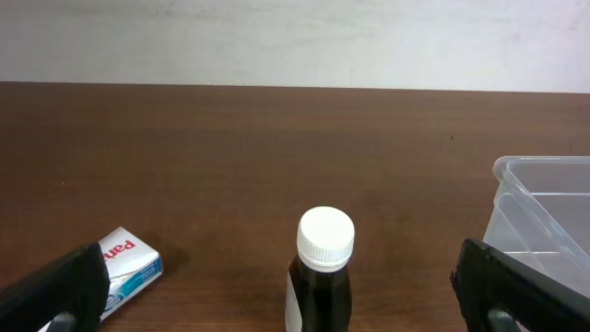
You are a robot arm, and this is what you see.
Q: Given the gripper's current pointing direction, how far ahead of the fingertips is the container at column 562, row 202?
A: Around 16.9 cm forward.
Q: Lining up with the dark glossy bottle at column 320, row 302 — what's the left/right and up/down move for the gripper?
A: The move is 1.9 cm right and 9.5 cm down.
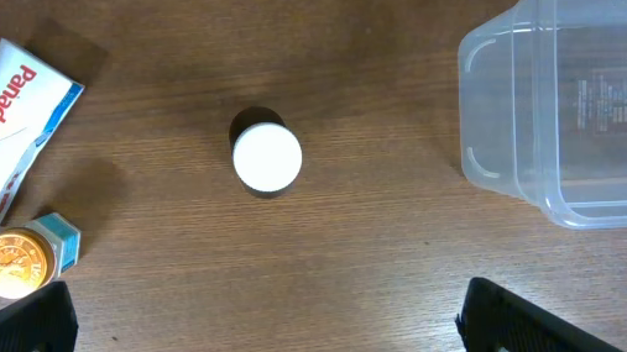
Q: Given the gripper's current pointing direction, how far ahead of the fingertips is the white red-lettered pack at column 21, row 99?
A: Around 16.4 cm forward.
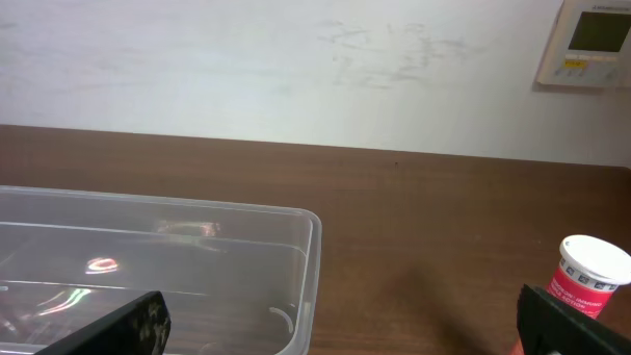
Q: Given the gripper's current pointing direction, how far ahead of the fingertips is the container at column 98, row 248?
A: Around 16.6 cm forward.
